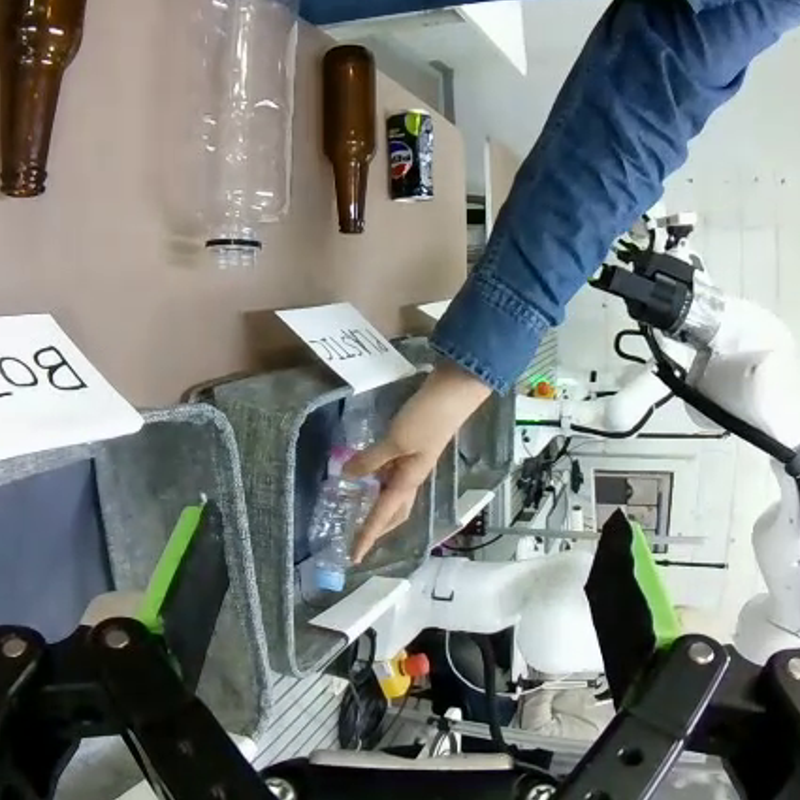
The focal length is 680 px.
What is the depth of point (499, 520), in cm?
214.8
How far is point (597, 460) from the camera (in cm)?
322.3
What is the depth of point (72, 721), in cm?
9.9
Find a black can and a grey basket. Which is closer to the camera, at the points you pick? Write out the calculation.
Black can: pixel (409, 130), depth ~ 80.1 cm
Grey basket: pixel (155, 473), depth ~ 42.6 cm
Depths: 42.6 < 80.1
Closer to the camera: grey basket
